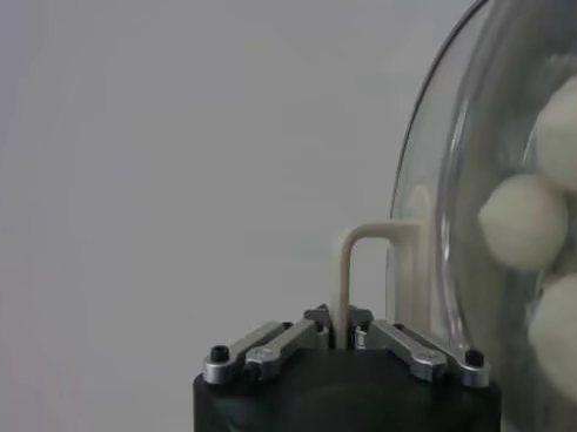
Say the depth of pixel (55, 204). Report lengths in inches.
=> The depth is 21.0 in.
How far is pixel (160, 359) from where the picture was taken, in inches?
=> Depth: 19.8 in.
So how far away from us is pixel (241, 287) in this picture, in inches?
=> About 20.1 in from the camera.
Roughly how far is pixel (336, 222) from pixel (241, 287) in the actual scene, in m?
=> Estimated: 0.150 m.
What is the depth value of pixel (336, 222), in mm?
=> 508 mm or so.
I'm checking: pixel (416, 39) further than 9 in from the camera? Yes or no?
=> yes
